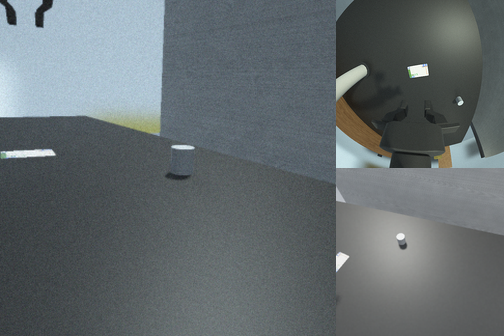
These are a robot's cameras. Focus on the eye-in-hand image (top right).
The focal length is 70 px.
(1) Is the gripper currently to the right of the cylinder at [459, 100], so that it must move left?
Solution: No
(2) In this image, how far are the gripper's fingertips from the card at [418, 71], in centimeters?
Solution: ~21.1 centimeters
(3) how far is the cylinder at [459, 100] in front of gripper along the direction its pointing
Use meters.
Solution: ~0.177 meters
